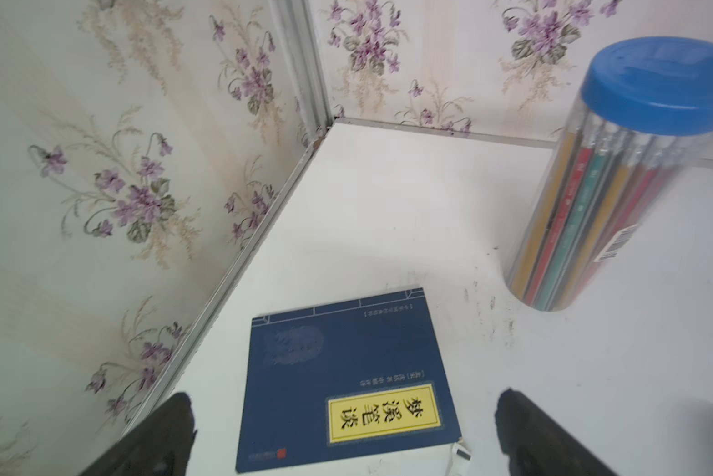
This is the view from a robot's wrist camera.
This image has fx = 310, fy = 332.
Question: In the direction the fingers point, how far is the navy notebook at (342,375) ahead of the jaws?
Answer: 13.2 cm

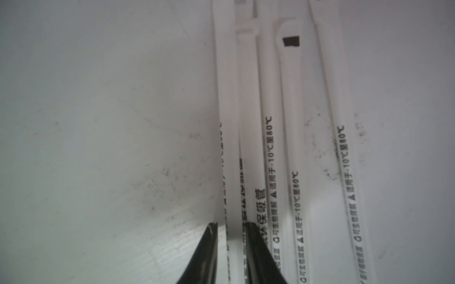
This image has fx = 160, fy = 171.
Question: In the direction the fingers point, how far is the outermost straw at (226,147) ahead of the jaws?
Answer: 1.8 cm

